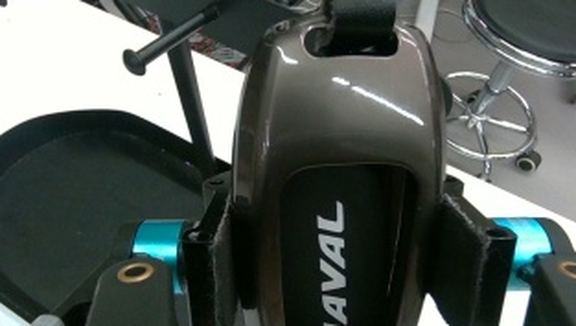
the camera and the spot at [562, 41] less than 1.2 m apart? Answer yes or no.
yes

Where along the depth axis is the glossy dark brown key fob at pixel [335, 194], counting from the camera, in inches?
3

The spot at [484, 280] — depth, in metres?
0.07

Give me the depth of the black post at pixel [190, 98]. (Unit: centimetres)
22

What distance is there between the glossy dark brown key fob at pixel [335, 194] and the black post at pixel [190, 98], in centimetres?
16

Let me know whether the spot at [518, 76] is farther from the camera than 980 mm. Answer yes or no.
yes

